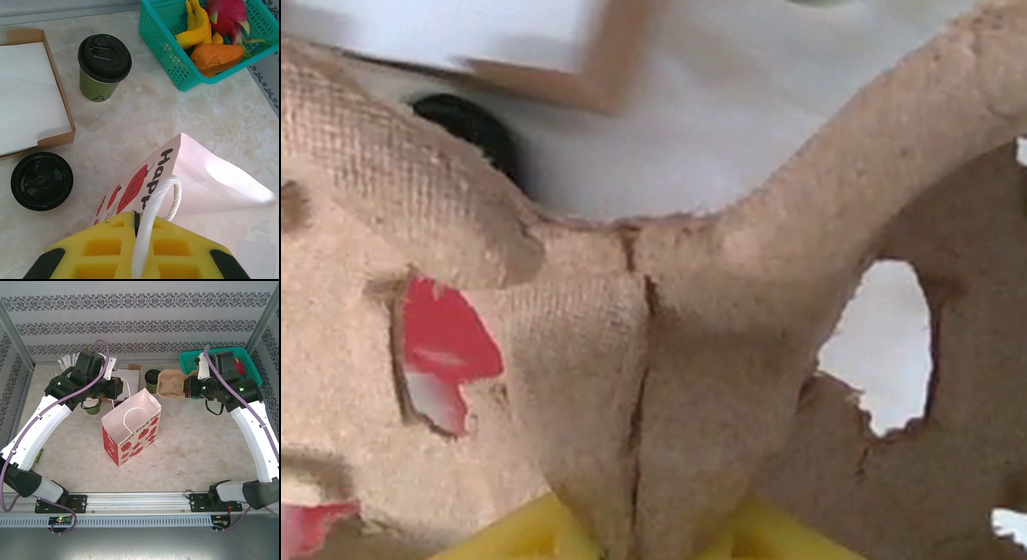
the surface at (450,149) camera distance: 7.3 centimeters
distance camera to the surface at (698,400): 7.9 centimeters
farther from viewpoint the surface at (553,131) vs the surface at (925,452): the surface at (553,131)
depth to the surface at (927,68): 6.4 centimeters
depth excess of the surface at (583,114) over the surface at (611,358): 39.9 centimeters
